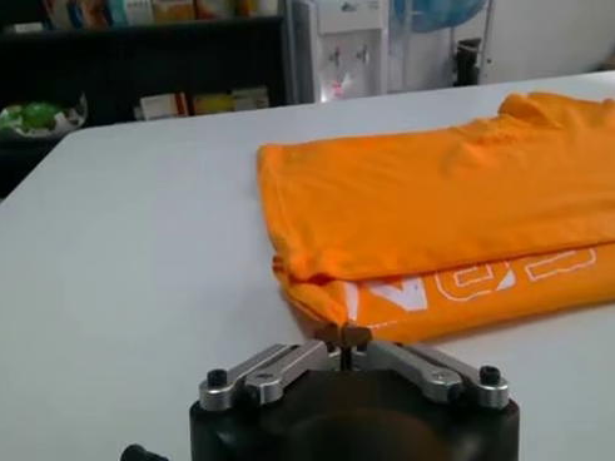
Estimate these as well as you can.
The z-distance from the camera to the shirt located at 480,202 is 355 millimetres.
From the lens, point 532,278 is about 266 millimetres away.
From where the picture was taken, point 98,393 is about 221 millimetres away.
In this photo, of point 570,108 and point 193,316, the more distant one is point 570,108.
The straight-line distance between the shirt located at 480,202 and point 570,108 is 257 millimetres.
